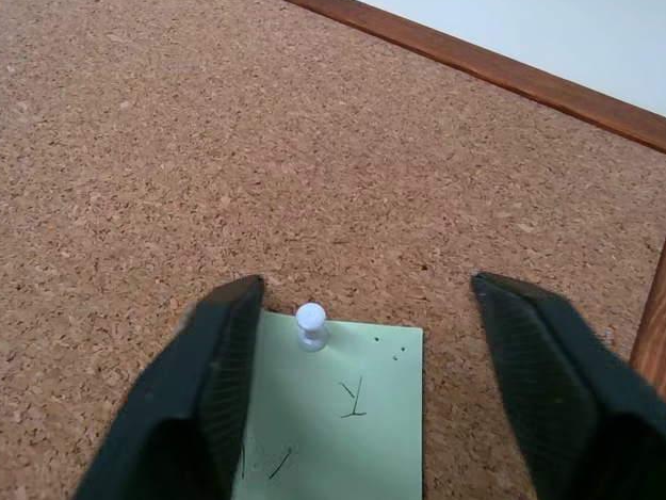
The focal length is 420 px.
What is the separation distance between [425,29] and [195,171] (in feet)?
0.398

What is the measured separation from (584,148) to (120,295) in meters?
0.158

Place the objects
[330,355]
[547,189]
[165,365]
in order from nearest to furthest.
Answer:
[165,365], [330,355], [547,189]

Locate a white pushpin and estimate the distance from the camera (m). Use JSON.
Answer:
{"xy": [310, 323], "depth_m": 0.095}

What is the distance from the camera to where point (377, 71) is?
168mm

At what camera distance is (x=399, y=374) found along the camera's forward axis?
0.100 metres

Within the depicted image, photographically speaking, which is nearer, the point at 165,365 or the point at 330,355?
the point at 165,365

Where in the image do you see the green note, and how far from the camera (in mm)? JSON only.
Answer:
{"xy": [339, 420], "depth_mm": 94}

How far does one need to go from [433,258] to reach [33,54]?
0.579 feet

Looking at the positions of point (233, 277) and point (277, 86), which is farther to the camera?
point (277, 86)

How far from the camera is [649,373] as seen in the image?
0.334 feet

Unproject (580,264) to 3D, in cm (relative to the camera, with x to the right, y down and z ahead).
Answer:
(7.1, 0.4, 12.1)

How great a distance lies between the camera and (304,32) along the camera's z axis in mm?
182

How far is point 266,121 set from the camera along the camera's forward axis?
5.85 inches

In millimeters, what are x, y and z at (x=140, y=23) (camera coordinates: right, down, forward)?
(-85, -99, 180)

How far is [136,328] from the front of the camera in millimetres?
104

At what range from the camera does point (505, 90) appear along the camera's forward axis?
166 mm

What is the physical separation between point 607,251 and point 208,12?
0.616 ft

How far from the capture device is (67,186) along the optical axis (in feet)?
0.421
